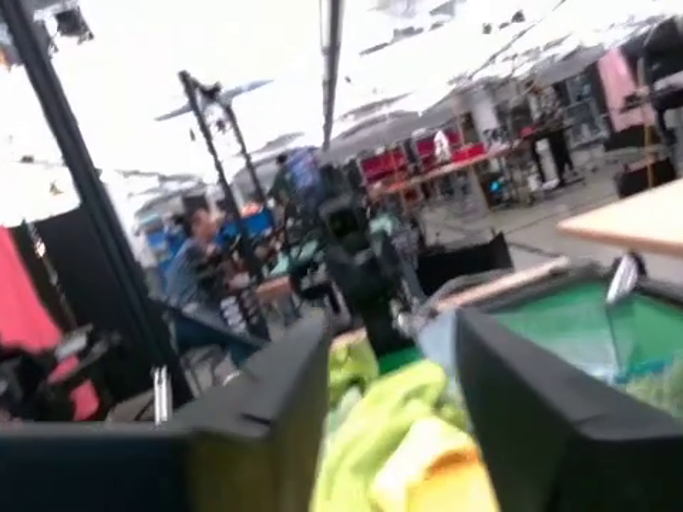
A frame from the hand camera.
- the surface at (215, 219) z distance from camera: 12.7 feet
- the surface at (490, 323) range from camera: 0.3 feet
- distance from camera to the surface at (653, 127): 9.9 feet
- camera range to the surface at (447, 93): 15.2 feet
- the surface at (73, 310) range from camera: 10.7 feet
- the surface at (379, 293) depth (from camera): 2.5 feet
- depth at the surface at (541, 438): 0.2 feet
